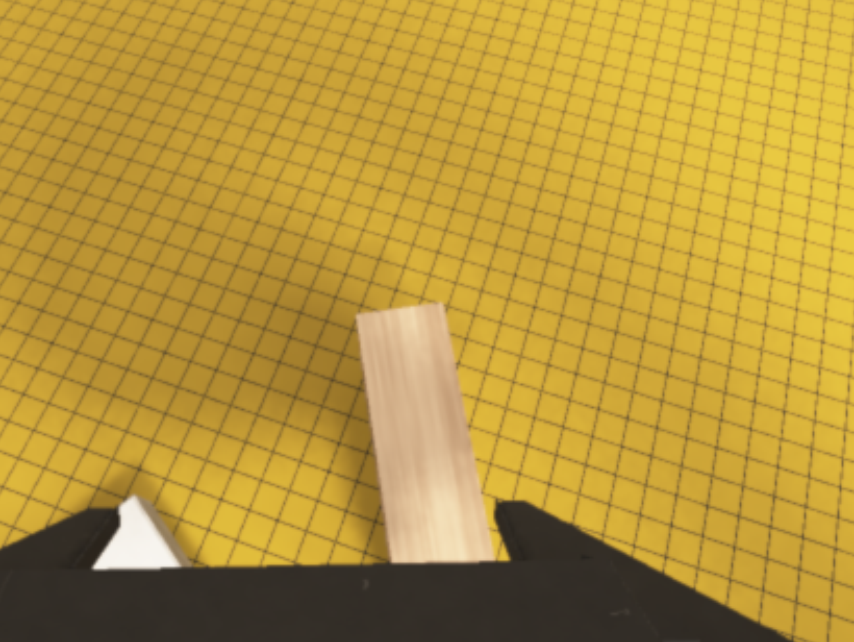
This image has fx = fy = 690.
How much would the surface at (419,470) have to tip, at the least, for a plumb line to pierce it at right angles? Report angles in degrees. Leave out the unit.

0

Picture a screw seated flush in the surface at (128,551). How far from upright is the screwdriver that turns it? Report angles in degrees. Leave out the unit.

0

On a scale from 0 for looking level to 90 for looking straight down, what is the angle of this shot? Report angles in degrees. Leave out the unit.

68

